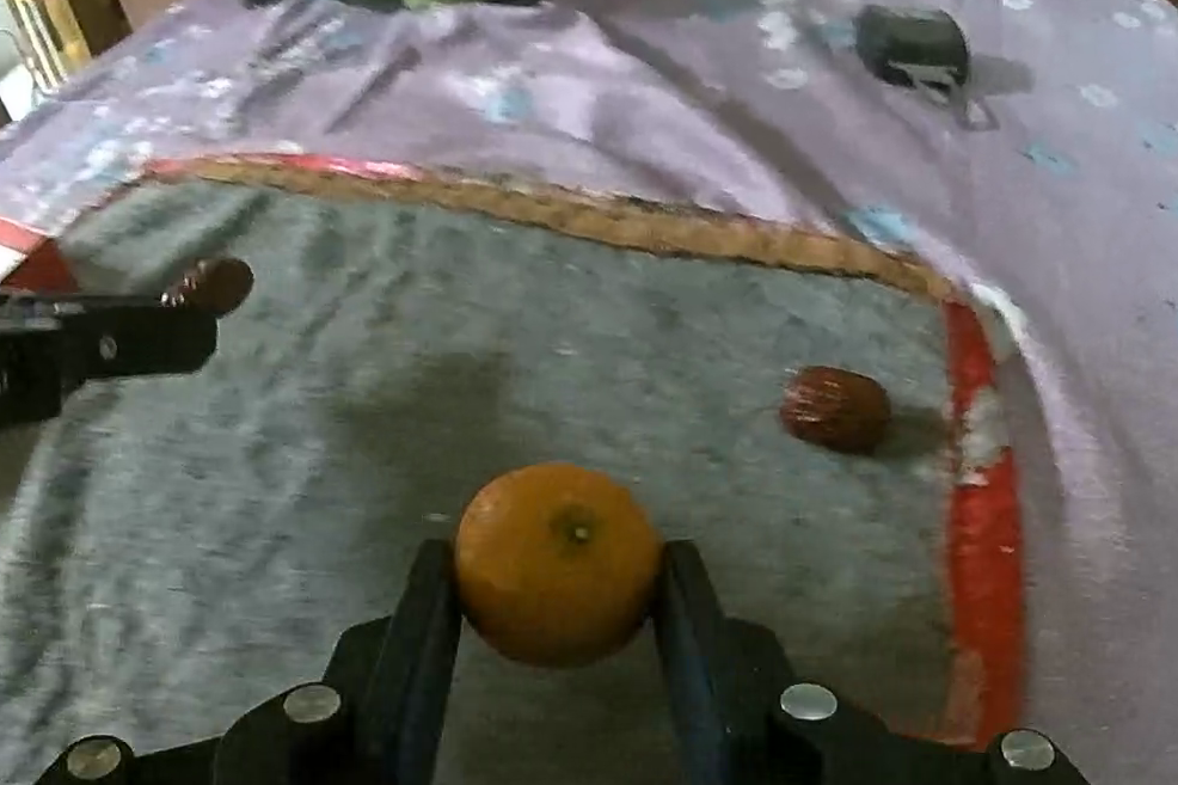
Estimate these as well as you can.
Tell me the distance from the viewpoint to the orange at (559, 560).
10.3 cm.
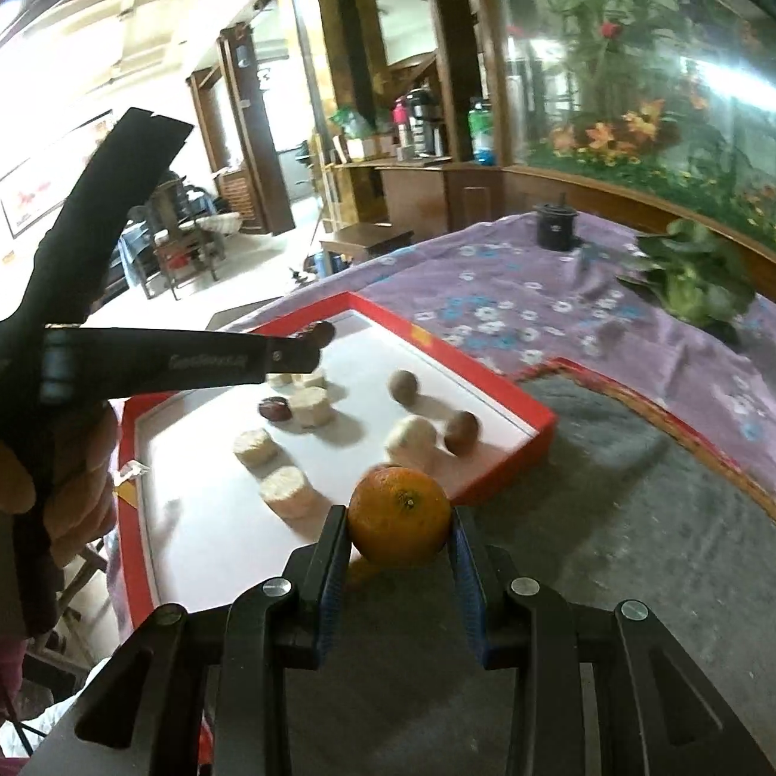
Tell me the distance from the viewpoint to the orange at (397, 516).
10.3 cm.
